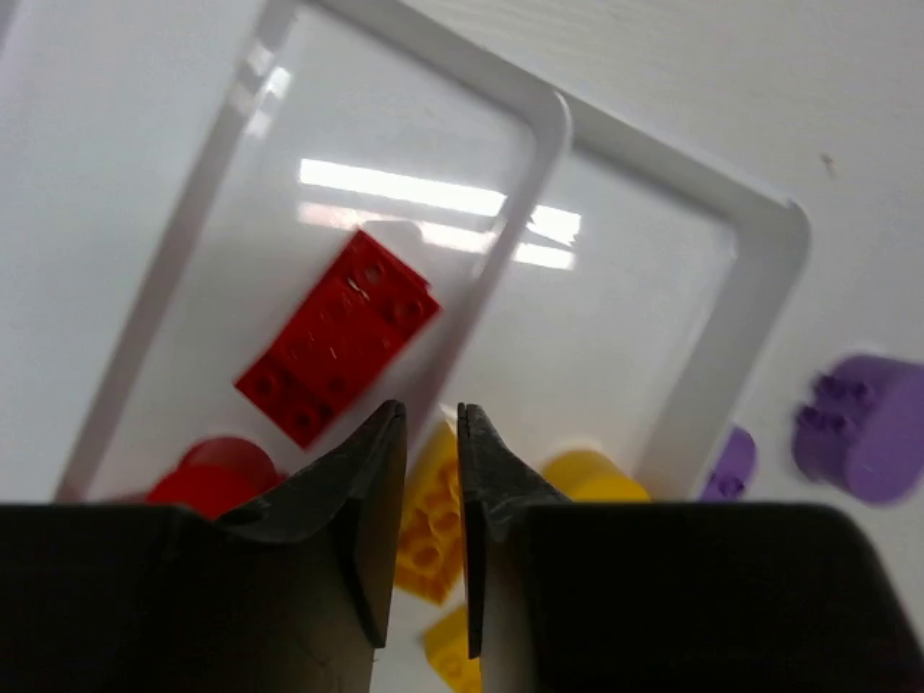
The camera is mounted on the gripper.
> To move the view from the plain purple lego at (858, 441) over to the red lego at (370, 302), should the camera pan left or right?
left
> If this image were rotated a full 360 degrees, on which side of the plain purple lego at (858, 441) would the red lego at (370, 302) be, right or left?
left
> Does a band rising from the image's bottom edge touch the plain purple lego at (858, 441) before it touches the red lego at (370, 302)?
yes
